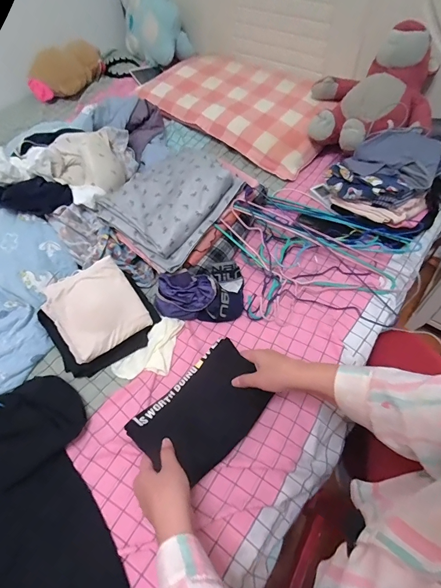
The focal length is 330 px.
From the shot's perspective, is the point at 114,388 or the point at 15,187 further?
the point at 15,187

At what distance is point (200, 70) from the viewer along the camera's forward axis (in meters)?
1.154

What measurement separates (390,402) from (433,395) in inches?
1.88

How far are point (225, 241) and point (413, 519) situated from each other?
60.4cm

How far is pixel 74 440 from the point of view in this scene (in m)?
0.575

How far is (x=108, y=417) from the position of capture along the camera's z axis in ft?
1.979

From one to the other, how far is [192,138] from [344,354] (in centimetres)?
86.8

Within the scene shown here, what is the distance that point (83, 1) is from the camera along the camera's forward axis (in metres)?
1.383

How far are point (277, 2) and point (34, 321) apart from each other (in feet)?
3.924

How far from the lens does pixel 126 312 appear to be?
673 millimetres

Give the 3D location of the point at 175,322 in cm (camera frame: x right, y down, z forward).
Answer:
(-9.7, 6.1, 70.5)

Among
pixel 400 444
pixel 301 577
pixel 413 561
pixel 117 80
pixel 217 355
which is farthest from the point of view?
pixel 117 80

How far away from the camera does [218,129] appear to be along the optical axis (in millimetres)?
1052

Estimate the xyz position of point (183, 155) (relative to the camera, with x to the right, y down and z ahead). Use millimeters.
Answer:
(-88, -327, 780)

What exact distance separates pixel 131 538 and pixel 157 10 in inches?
61.47

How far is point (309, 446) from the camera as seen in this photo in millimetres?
569

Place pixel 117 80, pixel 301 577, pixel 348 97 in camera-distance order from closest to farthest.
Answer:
1. pixel 301 577
2. pixel 348 97
3. pixel 117 80

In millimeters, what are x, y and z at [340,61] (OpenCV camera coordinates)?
(379, -733, 1042)

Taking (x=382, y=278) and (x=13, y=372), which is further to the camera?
(x=382, y=278)

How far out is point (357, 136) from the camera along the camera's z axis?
0.825 m

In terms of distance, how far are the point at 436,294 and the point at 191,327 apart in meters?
0.826

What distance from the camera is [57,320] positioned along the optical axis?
646 mm

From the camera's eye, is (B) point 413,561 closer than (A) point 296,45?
Yes
